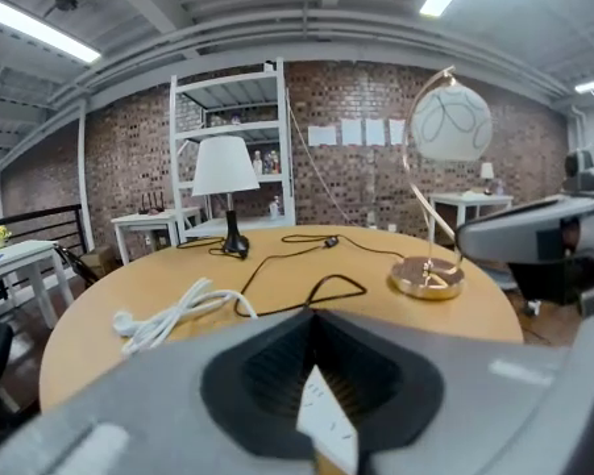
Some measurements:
Q: Please determine how far apart the white shelf at pixel (239, 130) and the spot at (237, 61) are. (in m) A rough figure will do. Answer in a sentence.
A: The distance of the white shelf at pixel (239, 130) from the spot at (237, 61) is about 1.0 m.
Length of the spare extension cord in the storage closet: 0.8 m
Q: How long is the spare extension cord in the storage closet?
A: 0.8 m
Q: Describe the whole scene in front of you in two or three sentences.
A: A round wooden table holds a lamp with a white shade and black base, a gold lamp with a globe-like shade, and some black and white cables. Behind it are a brick wall with sheets of paper on it, a tall white shelving unit and some white tables. Part of the gripper fills the bottom of the view.
Q: I'd like the distance from the camera to the white shelf at pixel (239, 130). (in m) A rough figure will do. Answer in a sentence.
A: From the lens, the white shelf at pixel (239, 130) is about 1.3 m away.
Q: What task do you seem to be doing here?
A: Probably handling the lamps or their cables
Q: Estimate the distance from the camera to the spot at (237, 61). (in m) A rough figure will do. Answer in a sentence.
A: The camera sees the spot at (237, 61) at a depth of 1.5 m.
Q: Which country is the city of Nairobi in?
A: Kenya
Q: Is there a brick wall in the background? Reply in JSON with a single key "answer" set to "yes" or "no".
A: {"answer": "yes"}
